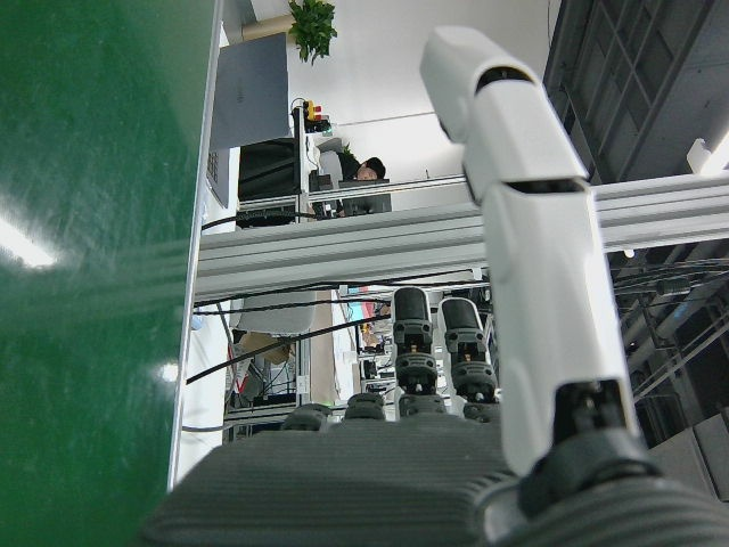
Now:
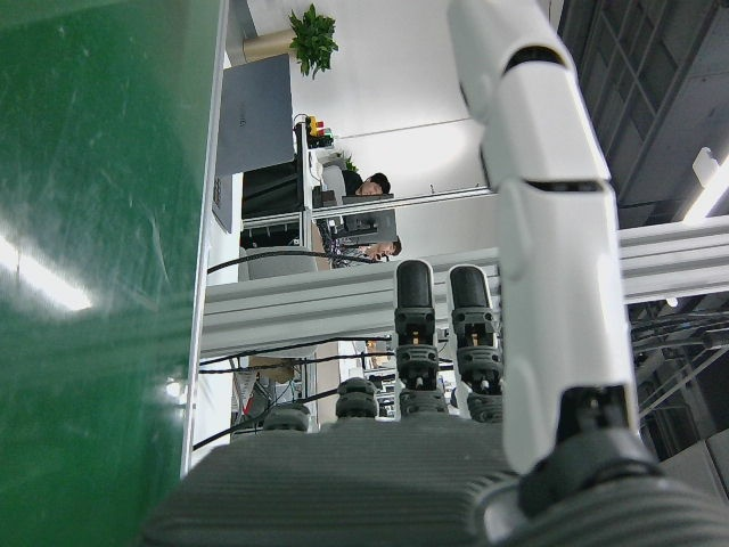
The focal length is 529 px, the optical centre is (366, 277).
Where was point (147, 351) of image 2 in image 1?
[153, 259]
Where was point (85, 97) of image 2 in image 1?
[104, 36]
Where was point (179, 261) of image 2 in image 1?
[180, 193]
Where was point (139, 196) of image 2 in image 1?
[147, 128]
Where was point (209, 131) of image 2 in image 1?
[207, 87]
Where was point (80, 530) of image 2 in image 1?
[100, 379]
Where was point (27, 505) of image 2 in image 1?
[62, 343]
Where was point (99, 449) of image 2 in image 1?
[115, 323]
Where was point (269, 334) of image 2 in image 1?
[261, 278]
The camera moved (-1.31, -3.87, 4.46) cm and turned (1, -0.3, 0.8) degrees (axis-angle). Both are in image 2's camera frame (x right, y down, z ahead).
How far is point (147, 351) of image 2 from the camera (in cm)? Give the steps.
Same point in image 1: (153, 259)
Lens distortion: small
Without the rotation = (153, 259) rotated by (-1, 0.3, -0.8) degrees = (156, 271)
Shift in y = 271 - 351 = -80 px
Pixels from centre = 271 - 277 = -6 px
Depth = (focal length * move down - pixels from centre * move ahead) / shift = (529 * (-3.87) - (-6) * 4.46) / (-80) = (-2047.23 - (-26.76)) / (-80) = -2020.47 / (-80) = 25.3 cm
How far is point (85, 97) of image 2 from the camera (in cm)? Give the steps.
Same point in image 1: (104, 36)
Lens distortion: small
Without the rotation = (104, 36) rotated by (-1, 0.3, -0.8) degrees = (106, 51)
Shift in y = 51 - 97 = -46 px
Pixels from centre = 51 - 277 = -226 px
Depth = (focal length * move down - pixels from centre * move ahead) / shift = (529 * (-3.87) - (-226) * 4.46) / (-46) = (-2047.23 - (-1007.96)) / (-46) = -1039.27 / (-46) = 22.6 cm
